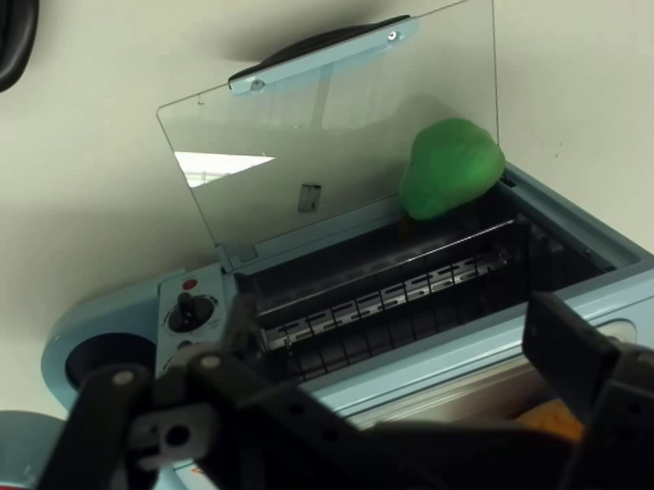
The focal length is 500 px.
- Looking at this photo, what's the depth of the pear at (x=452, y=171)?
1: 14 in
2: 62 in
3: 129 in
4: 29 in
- 1
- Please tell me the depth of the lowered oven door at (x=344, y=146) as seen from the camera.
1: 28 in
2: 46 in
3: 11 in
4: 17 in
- 4
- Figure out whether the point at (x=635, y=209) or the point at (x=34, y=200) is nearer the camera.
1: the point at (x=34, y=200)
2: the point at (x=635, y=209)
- 1
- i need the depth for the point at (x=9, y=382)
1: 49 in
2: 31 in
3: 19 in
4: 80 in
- 3
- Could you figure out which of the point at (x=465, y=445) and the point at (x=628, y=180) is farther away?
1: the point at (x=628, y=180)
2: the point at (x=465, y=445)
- 1
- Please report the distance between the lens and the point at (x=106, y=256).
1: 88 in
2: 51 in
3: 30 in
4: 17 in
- 4
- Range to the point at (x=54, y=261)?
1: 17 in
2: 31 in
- 1
